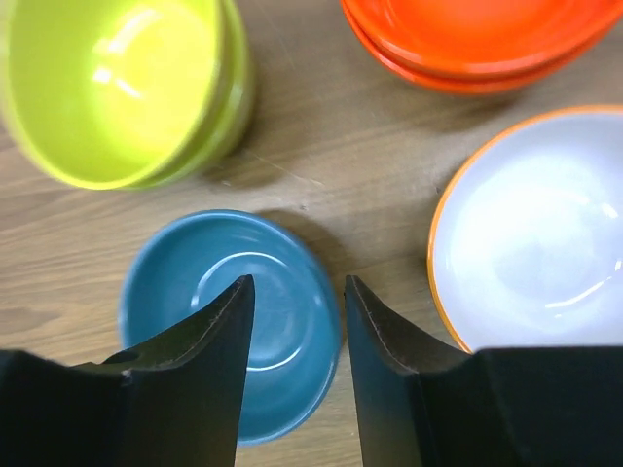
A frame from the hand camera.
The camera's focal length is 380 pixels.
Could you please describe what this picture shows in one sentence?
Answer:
A black gripper is positioned over a wooden surface with a blue bowl, a white bowl with an orange rim, stacked lime green bowls and stacked orange-red bowls.
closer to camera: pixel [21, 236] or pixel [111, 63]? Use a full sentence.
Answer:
Of pixel [21, 236] and pixel [111, 63], nearest the camera position is pixel [111, 63].
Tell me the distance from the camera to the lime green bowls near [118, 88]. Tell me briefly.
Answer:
The depth of the lime green bowls near [118, 88] is 19.9cm.
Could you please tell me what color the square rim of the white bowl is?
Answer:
The rim is round, and it's orange.
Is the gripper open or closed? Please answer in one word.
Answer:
Open
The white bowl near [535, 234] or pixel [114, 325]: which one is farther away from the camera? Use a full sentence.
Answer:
Looking at the white bowl near [535, 234] and pixel [114, 325], the one further back is pixel [114, 325].
